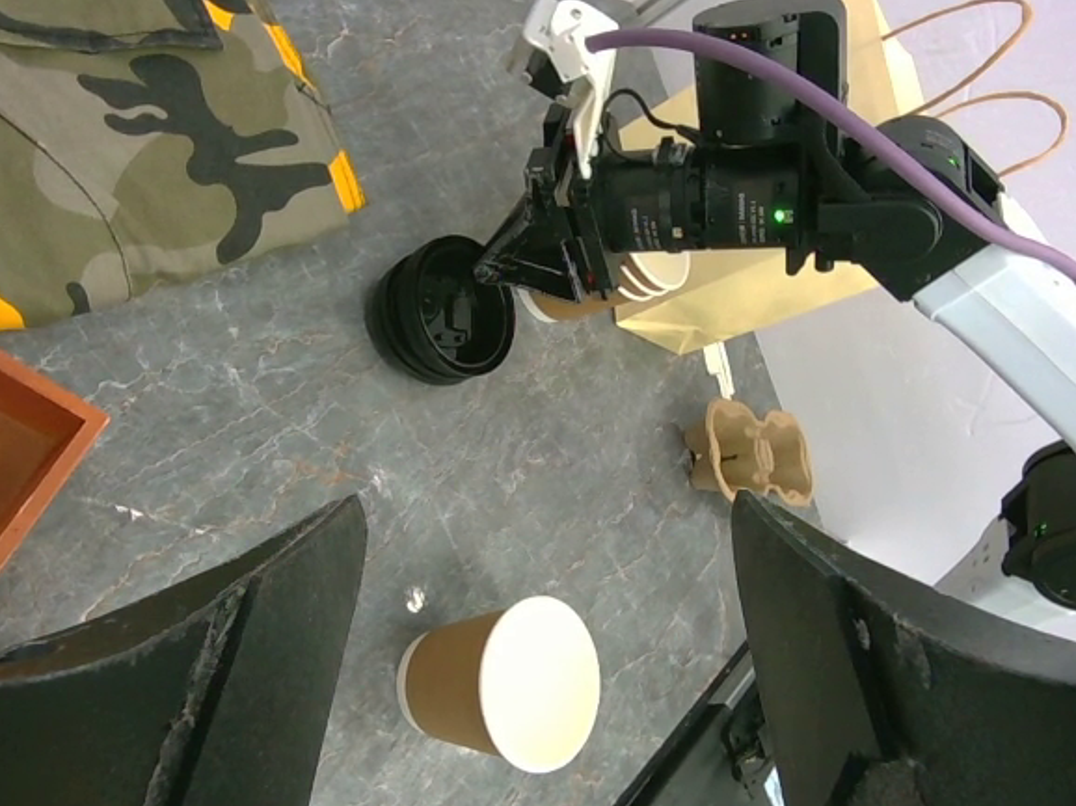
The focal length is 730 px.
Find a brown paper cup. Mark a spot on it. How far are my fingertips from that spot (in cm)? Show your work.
Where the fingertips would meet: at (545, 511), depth ≈ 14.9 cm
Brown paper cup: at (503, 685), depth ≈ 36.4 cm
Forward = object depth − fingertip depth = 36.4 − 14.9 = 21.5 cm
Right of the fingertips ≈ -2.4 cm
Down from the fingertips ≈ 11.4 cm
Total distance = √(forward² + right² + down²) = √(21.5² + (-2.4)² + 11.4²) = 24.5 cm
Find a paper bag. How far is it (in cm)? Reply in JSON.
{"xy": [739, 291], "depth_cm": 62.8}
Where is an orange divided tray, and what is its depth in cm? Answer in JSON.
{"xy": [19, 430], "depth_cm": 31.3}
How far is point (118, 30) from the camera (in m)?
0.349
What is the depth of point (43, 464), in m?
0.312
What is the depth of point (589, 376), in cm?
63.2
